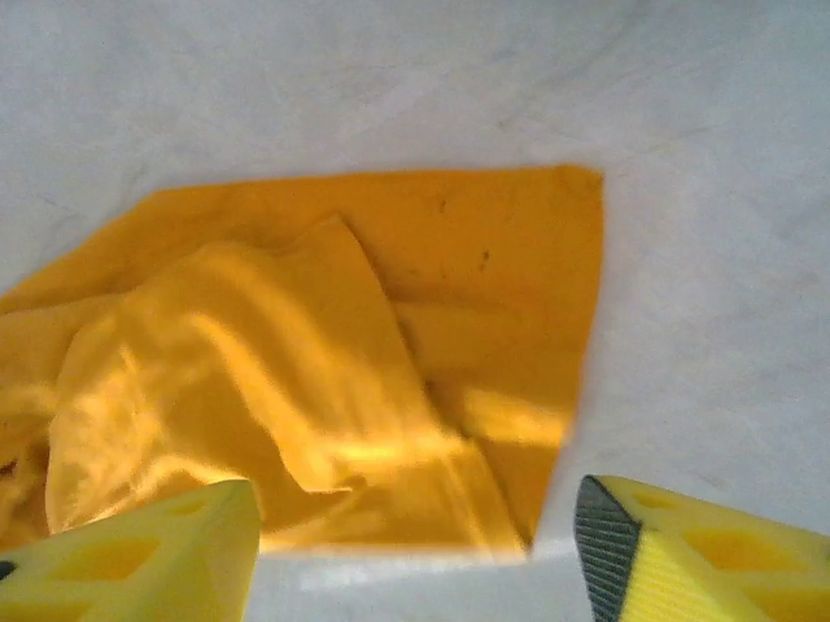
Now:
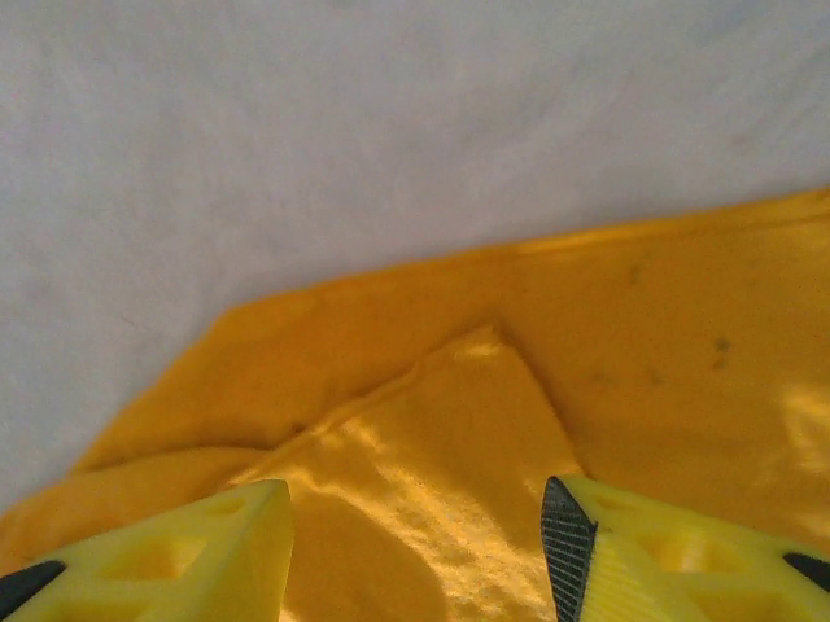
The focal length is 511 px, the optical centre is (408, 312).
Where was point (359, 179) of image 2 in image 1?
[265, 112]
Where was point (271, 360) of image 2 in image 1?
[175, 240]
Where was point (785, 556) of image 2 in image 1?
on the gripper
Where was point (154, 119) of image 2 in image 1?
[108, 41]
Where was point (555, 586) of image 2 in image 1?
on the gripper
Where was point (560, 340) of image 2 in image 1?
[387, 239]
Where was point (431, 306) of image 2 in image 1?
[303, 209]
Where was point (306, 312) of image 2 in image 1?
[209, 206]
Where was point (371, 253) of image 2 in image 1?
[266, 166]
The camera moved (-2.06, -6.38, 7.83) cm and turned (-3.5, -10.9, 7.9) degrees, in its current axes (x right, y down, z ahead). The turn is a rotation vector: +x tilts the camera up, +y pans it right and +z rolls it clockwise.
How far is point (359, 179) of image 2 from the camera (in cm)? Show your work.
Match in image 1: (265, 112)
Lens distortion: small
Without the rotation = (265, 112) rotated by (3.5, 10.9, -7.9) degrees = (336, 99)
Parallax in y = 99 - 179 = -80 px
Pixels from centre = 99 - 312 = -213 px
Depth = (focal length * move down - pixels from centre * move ahead) / parallax = (511 * (-6.38) - (-213) * 7.83) / (-80) = (-3260.18 - (-1667.79)) / (-80) = -1592.39 / (-80) = 19.9 cm
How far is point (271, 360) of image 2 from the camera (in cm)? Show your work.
Match in image 1: (175, 240)
Lens distortion: small
Without the rotation = (175, 240) rotated by (3.5, 10.9, -7.9) degrees = (274, 238)
Parallax in y = 238 - 360 = -122 px
Pixels from centre = 238 - 312 = -74 px
Depth = (focal length * move down - pixels from centre * move ahead) / parallax = (511 * (-6.38) - (-74) * 7.83) / (-122) = (-3260.18 - (-579.42)) / (-122) = -2680.76 / (-122) = 22.0 cm
